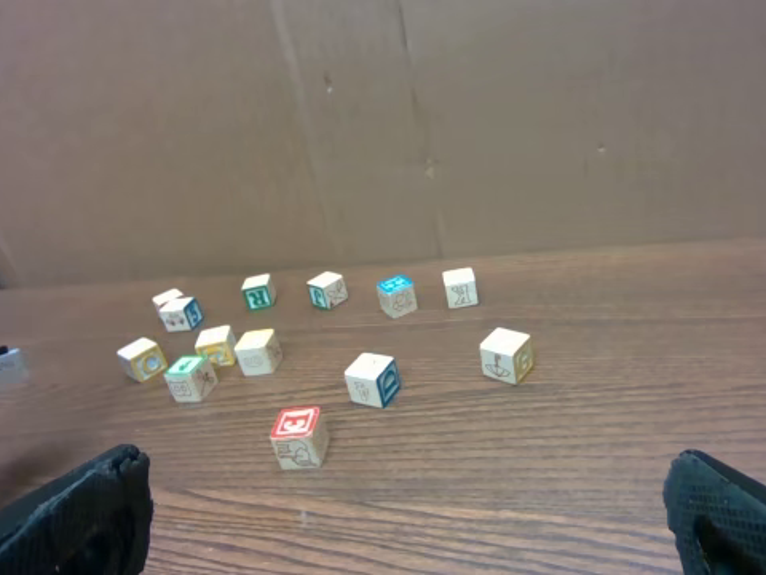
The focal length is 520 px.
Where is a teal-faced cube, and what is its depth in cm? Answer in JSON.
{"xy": [398, 301], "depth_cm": 53.0}
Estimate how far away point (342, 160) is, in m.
0.630
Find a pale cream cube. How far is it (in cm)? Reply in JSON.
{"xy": [458, 278], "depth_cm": 51.8}
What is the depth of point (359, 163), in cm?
62.7
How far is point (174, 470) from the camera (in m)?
0.383
